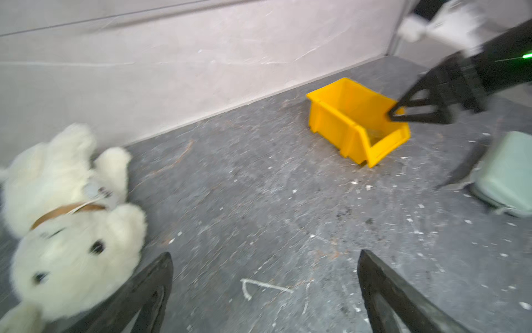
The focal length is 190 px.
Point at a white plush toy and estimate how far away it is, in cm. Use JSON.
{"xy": [65, 225], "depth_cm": 21.6}
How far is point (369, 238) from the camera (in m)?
0.283
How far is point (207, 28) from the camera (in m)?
0.403
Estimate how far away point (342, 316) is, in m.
0.226
